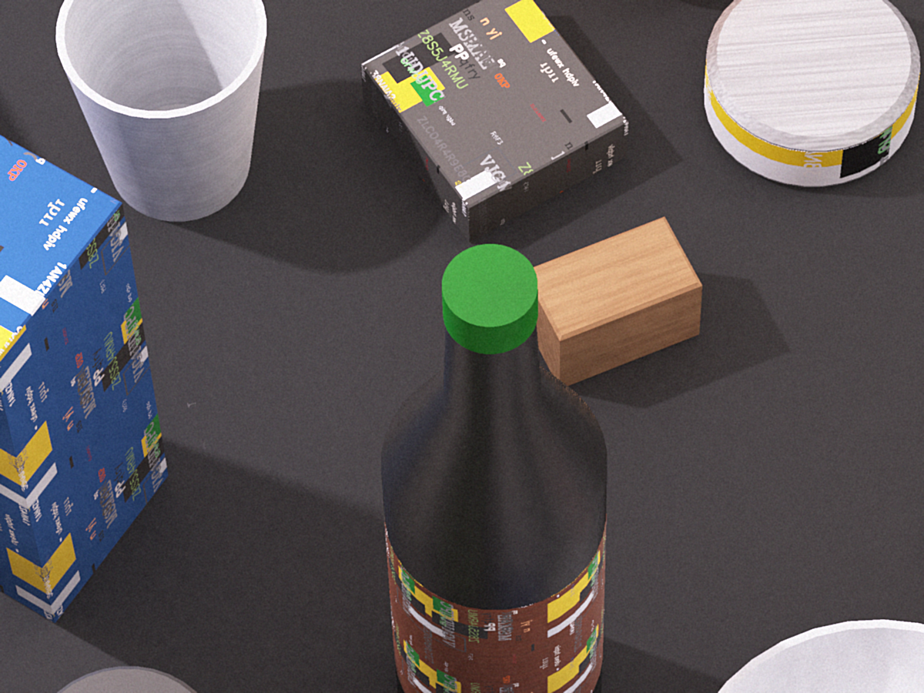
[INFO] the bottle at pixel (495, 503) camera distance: 1.4 meters
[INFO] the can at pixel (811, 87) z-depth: 1.6 meters
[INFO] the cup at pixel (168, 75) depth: 1.7 meters
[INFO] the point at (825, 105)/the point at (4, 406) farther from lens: the point at (825, 105)
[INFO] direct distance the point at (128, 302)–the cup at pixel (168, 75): 0.2 meters
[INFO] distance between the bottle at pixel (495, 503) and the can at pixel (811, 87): 0.3 meters
